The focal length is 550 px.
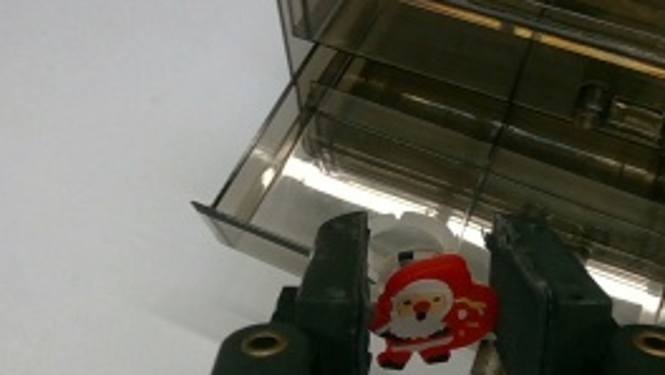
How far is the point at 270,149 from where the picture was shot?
0.195 metres

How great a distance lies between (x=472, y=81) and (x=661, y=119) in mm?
57

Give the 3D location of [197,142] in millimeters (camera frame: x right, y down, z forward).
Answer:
(-62, -21, 266)

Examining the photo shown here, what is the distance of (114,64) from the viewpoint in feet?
0.976

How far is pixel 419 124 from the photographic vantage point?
25.7cm

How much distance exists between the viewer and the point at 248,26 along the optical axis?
0.309 meters

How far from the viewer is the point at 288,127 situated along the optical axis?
0.201m

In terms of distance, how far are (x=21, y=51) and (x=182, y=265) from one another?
0.532 feet

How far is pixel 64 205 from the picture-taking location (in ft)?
0.823

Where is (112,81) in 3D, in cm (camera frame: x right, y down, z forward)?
(-11.0, -5.3, 29.1)

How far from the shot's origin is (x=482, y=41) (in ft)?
0.527

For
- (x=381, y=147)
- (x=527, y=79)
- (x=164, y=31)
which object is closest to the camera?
(x=527, y=79)

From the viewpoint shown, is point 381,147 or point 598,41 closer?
point 598,41

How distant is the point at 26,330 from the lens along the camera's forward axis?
8.64 inches

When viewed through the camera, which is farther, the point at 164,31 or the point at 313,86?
the point at 164,31

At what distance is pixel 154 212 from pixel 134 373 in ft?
0.230

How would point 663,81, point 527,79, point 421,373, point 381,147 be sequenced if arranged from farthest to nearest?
point 381,147 → point 421,373 → point 527,79 → point 663,81

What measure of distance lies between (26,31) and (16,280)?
0.497ft

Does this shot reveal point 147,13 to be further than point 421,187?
Yes

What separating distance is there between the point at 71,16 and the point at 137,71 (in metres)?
0.061

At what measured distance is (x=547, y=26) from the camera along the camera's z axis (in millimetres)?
149

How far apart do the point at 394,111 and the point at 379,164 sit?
0.030 meters

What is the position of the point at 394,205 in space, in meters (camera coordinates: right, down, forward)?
(0.027, 0.008, 0.238)
